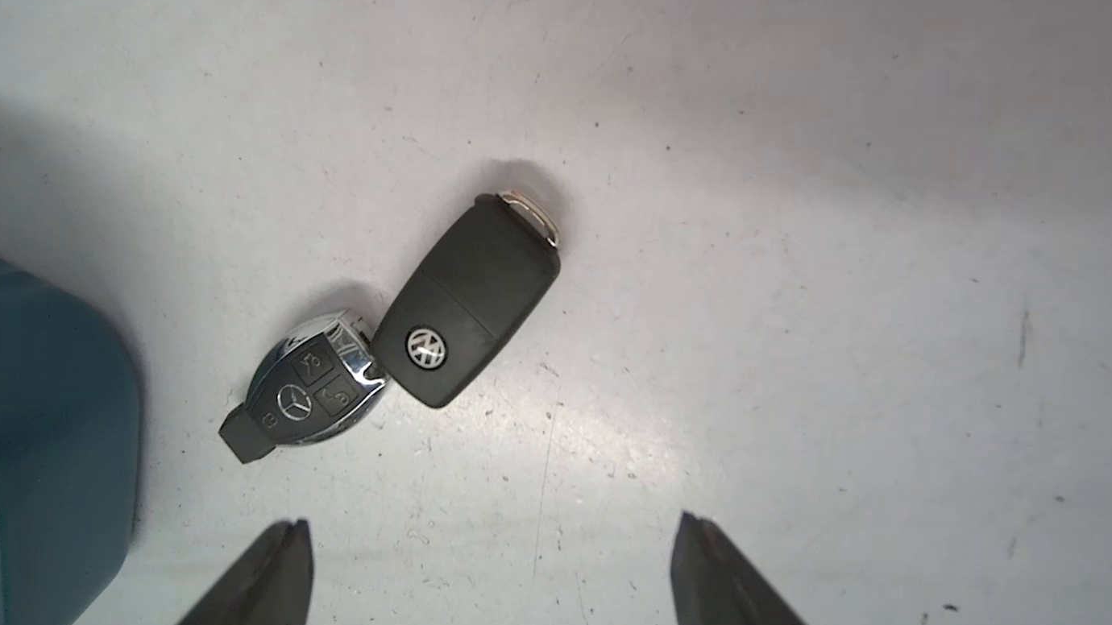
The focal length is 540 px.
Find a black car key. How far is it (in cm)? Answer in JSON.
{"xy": [487, 272], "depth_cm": 15.4}
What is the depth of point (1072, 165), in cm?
12.6
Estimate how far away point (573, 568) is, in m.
0.187
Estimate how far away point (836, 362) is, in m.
0.149
